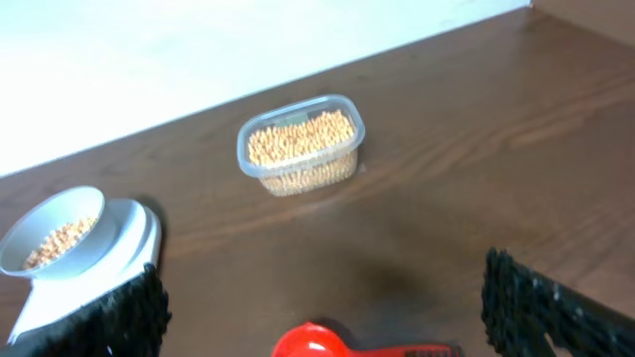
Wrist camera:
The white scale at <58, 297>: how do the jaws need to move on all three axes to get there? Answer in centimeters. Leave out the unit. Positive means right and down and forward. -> (-29.8, +20.8, +20.4)
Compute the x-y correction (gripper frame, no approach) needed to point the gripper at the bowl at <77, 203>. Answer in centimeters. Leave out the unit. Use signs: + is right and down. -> (-30.8, +13.2)
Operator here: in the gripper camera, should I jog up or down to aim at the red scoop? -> down
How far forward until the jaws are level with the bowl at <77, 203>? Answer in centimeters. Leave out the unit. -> 28.7
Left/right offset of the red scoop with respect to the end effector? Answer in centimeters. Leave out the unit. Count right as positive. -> -0.4
